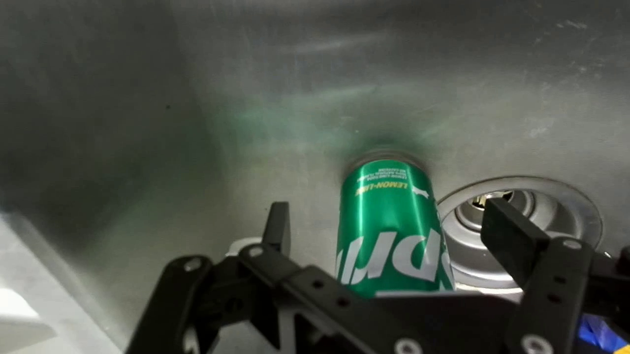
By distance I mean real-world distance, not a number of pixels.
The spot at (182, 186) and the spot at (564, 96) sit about 19 centimetres from each other.
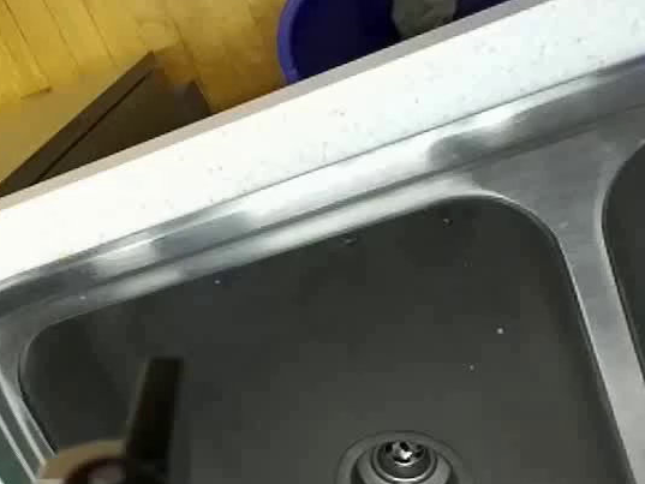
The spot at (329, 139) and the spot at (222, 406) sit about 32 centimetres from each other.
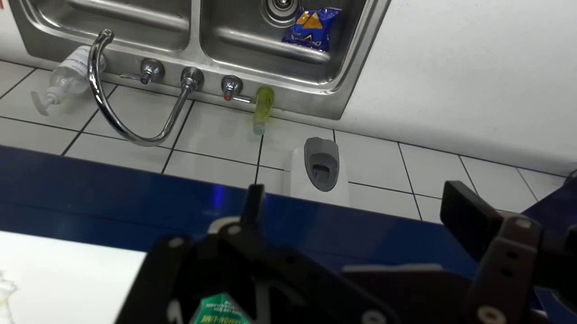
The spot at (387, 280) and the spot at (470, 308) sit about 2 centimetres from each other.
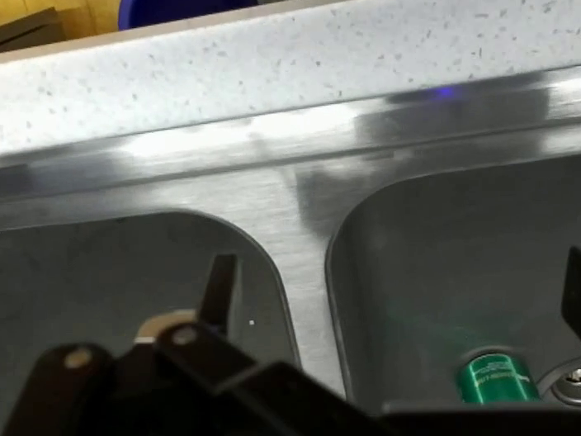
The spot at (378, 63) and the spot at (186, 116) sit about 9 centimetres from each other.
